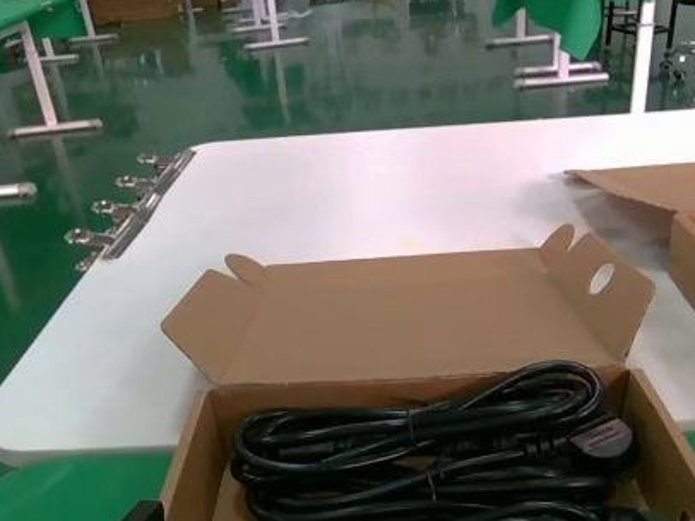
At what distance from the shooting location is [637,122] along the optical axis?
0.804 meters

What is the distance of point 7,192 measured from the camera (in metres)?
2.877

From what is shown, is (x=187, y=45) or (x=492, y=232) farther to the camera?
(x=187, y=45)

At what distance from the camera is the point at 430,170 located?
72.5cm

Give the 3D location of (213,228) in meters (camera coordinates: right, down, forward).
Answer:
(-0.129, -0.030, 0.652)

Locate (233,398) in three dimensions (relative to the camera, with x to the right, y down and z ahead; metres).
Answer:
(-0.063, 0.076, 0.374)

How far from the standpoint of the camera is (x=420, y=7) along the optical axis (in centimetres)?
564.2

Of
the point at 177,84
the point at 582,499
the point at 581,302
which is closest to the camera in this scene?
the point at 582,499

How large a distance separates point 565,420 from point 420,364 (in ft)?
0.302

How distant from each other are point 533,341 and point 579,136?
1.489 ft

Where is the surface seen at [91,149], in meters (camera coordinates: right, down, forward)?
(-1.265, -0.546, 3.350)

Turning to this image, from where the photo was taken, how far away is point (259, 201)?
700 mm

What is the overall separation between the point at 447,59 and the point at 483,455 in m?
4.084

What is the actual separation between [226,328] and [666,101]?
121.72 inches

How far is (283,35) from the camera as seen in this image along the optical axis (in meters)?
5.092

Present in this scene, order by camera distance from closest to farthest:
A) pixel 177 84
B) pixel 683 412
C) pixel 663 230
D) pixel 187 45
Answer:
pixel 683 412 < pixel 663 230 < pixel 177 84 < pixel 187 45

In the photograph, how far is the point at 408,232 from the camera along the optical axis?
604 mm

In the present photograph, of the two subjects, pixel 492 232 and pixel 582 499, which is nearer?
pixel 582 499

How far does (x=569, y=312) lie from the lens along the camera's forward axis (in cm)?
43.9

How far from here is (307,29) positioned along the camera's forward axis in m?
5.331

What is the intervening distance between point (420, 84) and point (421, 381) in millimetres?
3533

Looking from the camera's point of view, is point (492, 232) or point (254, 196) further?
point (254, 196)

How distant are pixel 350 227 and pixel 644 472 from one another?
0.357 metres
